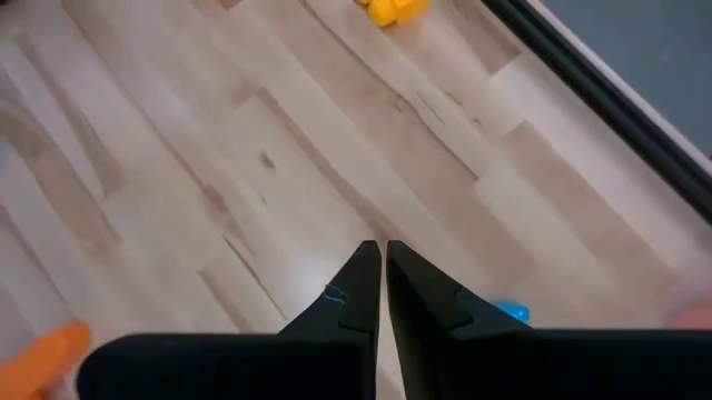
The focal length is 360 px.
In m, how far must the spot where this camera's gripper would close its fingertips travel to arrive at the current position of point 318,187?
0.263

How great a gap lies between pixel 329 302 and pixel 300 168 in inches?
12.23

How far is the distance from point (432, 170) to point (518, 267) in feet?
0.400

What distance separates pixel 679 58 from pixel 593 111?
105 millimetres

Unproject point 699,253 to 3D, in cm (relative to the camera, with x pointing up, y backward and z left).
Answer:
(-5.1, -32.4, -31.1)

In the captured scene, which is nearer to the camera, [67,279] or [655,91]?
[655,91]

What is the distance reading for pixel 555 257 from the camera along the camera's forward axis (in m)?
0.336

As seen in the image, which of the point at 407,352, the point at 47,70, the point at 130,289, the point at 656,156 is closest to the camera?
the point at 407,352

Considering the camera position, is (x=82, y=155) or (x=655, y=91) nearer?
(x=655, y=91)

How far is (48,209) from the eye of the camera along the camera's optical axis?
1.287ft

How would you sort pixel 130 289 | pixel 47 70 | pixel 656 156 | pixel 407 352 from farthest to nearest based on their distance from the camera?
pixel 47 70
pixel 130 289
pixel 656 156
pixel 407 352

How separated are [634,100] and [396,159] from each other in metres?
0.234

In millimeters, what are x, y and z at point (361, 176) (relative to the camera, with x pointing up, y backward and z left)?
(21, -363, -7)

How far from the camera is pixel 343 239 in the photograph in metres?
0.358

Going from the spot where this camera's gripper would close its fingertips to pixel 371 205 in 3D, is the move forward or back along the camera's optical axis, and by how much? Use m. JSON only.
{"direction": "forward", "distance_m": 0.250}

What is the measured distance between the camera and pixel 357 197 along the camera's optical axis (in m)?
0.361

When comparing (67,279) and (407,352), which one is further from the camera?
(67,279)

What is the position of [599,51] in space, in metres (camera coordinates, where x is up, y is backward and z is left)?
(0.144, -0.354, -0.242)

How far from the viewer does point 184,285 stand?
1.206 ft

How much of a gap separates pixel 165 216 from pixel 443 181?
288mm

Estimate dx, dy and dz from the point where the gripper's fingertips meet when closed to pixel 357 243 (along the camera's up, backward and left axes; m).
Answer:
(-0.027, -0.246, 0.007)

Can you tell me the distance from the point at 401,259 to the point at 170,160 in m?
0.364

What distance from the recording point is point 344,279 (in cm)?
7.9

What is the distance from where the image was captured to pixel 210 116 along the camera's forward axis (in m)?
0.387

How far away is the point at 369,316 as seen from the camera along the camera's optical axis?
64mm

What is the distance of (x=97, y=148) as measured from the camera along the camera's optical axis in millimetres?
396

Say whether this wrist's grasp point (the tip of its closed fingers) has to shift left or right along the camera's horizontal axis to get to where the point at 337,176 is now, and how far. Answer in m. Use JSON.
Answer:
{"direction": "left", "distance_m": 0.027}
